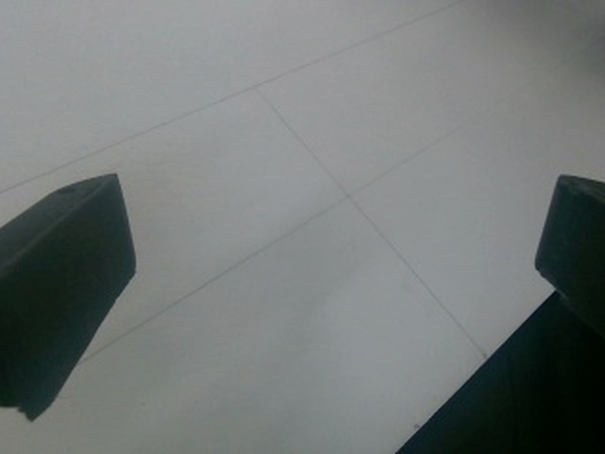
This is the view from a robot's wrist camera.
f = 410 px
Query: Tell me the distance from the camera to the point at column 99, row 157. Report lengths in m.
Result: 0.214 m
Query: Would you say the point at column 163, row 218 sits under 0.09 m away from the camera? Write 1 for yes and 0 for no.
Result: 0
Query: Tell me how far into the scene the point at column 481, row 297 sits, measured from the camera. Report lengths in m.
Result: 0.212 m
